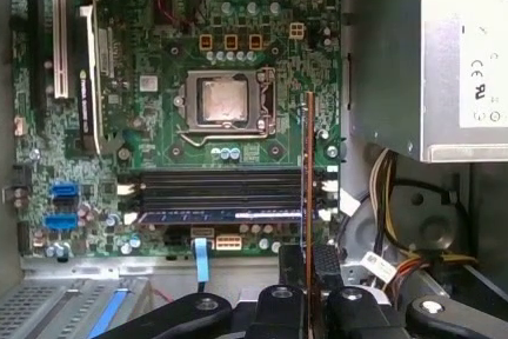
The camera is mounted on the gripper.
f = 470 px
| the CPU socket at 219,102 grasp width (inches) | 2 |
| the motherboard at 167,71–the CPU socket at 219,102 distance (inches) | 2 |
